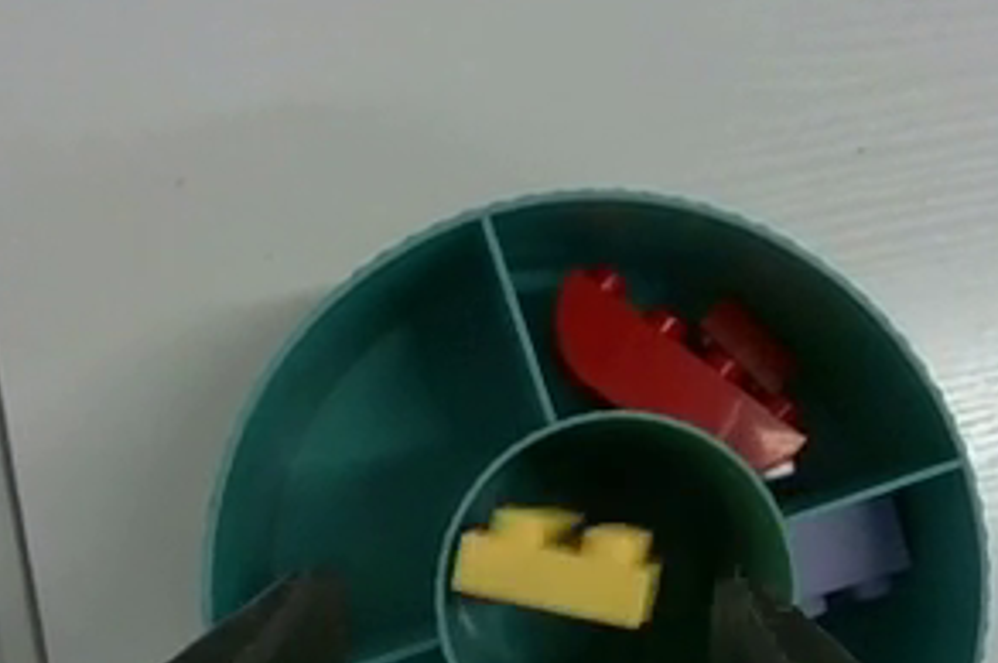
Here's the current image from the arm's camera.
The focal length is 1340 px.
If detections are sorted by top-left-origin y in ascending order, which comes first, the red lego at (634,357) or the long yellow lego at (528,558)?
the red lego
If the image were displayed upside down on a monitor, which of the red lego at (634,357) or the long yellow lego at (528,558) would a viewer see further down the screen?
the red lego
